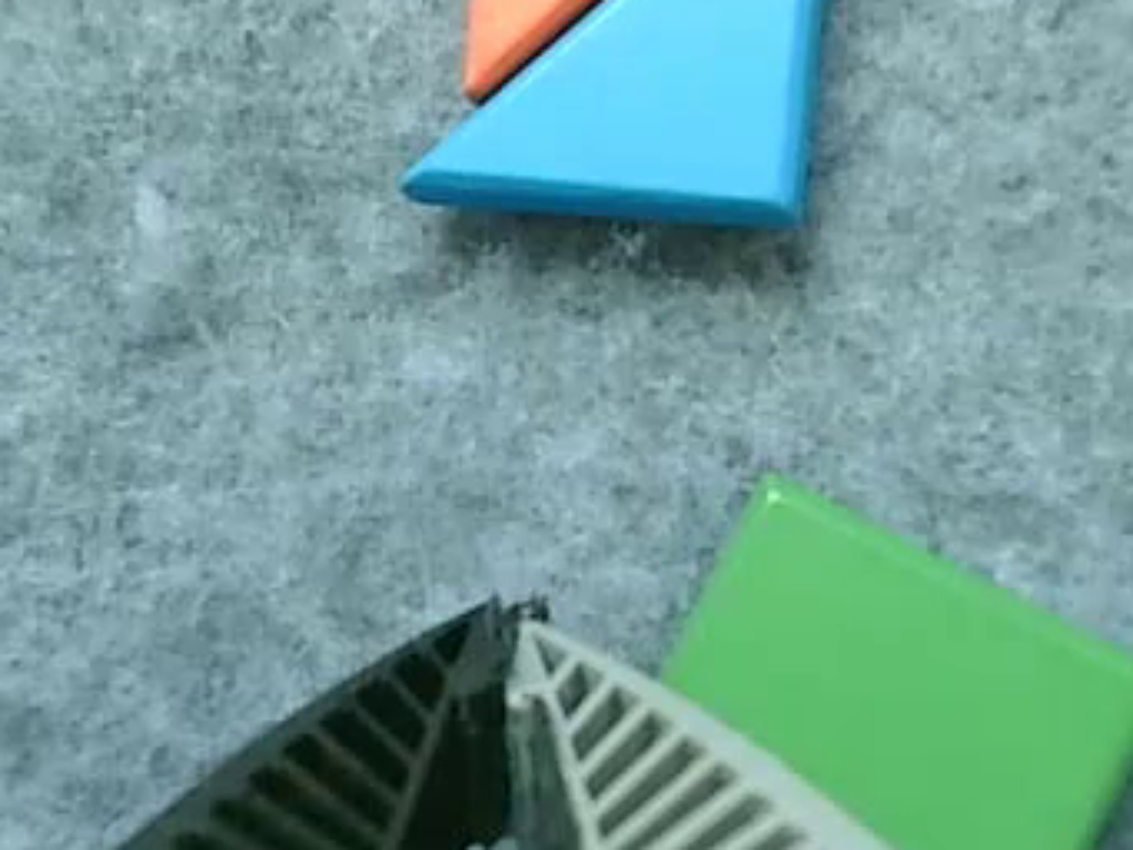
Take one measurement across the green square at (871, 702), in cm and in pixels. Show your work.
Real span ≈ 3.5 cm
Endpoints: (692, 612), (1101, 818)
Span in the image = √((1101 - 692)² + (818 - 612)²) = 458 px
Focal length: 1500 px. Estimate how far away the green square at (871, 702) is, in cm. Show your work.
Depth = focal length · real span / span in the image = 1500 · 3.5 / 458 = 11.5 cm
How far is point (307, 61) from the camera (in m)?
0.139
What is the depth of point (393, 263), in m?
0.137
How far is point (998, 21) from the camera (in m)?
0.129
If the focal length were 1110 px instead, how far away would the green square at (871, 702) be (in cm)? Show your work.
Depth = focal length · real span / span in the image = 1110 · 3.5 / 458 = 8.5 cm
